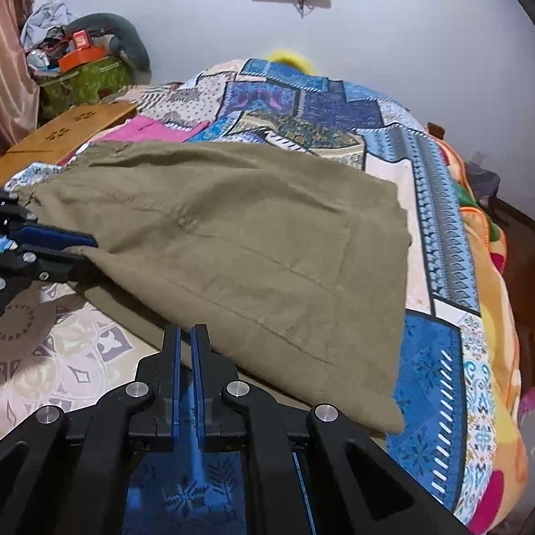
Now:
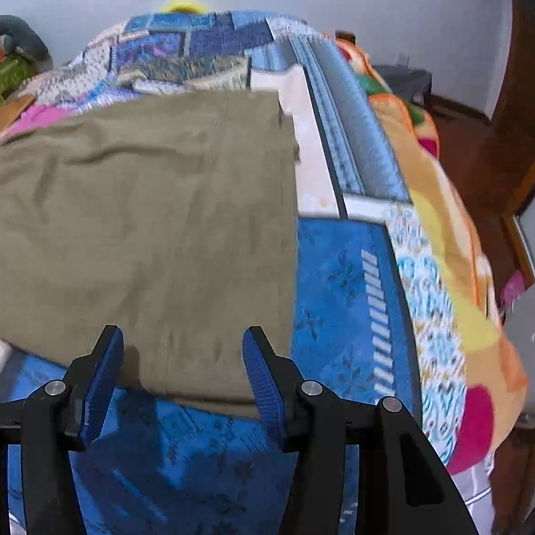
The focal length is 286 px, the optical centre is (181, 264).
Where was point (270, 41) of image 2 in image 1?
[382, 127]
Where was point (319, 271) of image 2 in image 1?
[412, 360]
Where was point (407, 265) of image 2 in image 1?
[470, 368]
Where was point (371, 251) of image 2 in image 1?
[448, 351]
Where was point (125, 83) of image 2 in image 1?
[257, 131]
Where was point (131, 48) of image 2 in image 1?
[248, 92]
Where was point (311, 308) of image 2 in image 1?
[403, 390]
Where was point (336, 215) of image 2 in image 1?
[427, 314]
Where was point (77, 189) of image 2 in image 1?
[238, 231]
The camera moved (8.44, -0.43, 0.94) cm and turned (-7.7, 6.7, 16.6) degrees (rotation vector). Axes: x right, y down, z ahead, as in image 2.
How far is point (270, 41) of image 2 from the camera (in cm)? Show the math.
Same point in image 1: (382, 127)
Lens distortion: too large to triangulate
Estimated depth: about 41.8 cm
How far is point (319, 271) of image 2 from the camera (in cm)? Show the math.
Same point in image 1: (412, 360)
Lens distortion: too large to triangulate
Estimated depth: about 18.6 cm
